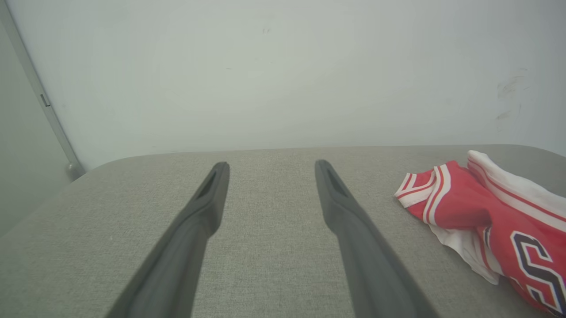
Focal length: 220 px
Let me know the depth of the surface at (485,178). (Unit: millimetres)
About 257 millimetres.
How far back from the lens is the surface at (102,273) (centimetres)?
It's roughly 22.5 centimetres from the lens.
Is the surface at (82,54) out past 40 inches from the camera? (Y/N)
N
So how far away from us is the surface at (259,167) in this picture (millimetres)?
About 415 millimetres.
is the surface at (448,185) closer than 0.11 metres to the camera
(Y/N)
N
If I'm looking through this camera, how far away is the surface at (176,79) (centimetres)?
Roughly 59.3 centimetres.
